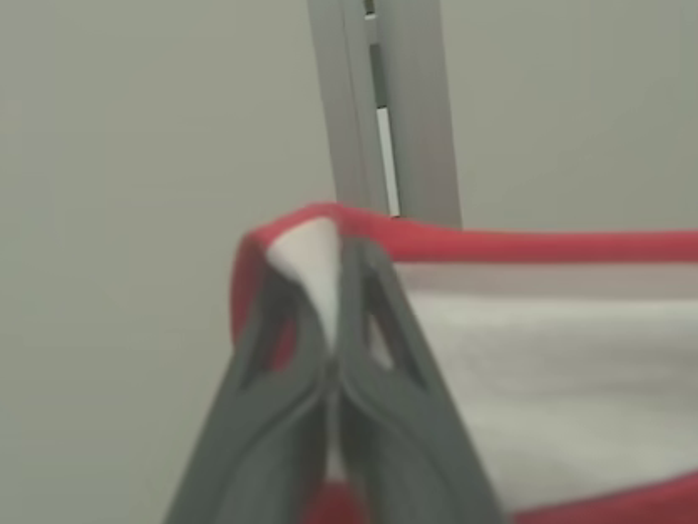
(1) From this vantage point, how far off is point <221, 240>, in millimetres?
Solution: 481 millimetres
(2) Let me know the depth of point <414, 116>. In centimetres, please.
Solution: 50.3 centimetres
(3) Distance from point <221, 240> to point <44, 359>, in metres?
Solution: 0.121 metres
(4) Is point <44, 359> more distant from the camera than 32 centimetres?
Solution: yes
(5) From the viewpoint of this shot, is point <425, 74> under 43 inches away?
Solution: yes
